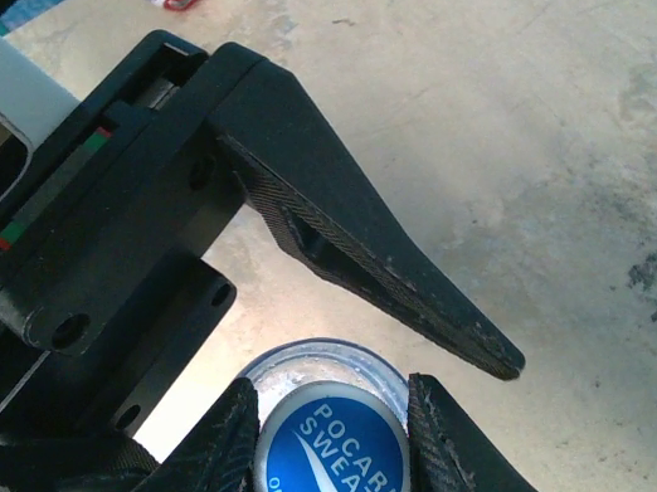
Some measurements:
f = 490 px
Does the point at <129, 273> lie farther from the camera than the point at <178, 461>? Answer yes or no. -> Yes.
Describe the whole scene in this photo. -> A black mechanical gripper reaches in from the left and bottom of the view, above a pale, stained surface. At the bottom, a clear bottle with a blue and white Pocari Sweat cap sits between two dark, ridged finger-like parts.
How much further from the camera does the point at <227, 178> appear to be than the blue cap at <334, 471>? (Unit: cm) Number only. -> 2.6
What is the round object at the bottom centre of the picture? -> The blue and white cap of a bottle
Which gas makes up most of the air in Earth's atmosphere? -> Nitrogen makes up most of Earth's atmosphere, at about 78 percent.
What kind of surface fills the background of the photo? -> A worn, stained grey-beige surface, like concrete
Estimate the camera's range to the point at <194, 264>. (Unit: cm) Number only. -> 13.2
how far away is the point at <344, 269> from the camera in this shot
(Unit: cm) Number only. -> 12.3
